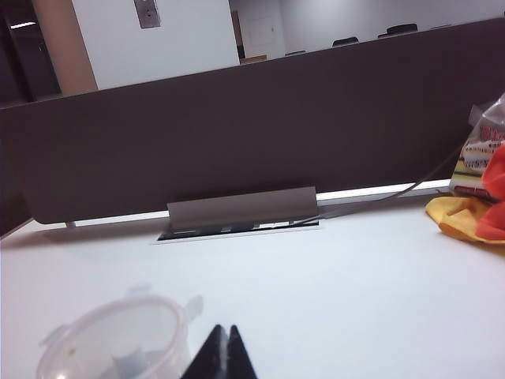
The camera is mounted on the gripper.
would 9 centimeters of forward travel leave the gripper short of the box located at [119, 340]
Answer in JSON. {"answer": true}
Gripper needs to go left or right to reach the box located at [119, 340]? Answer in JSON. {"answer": "left"}
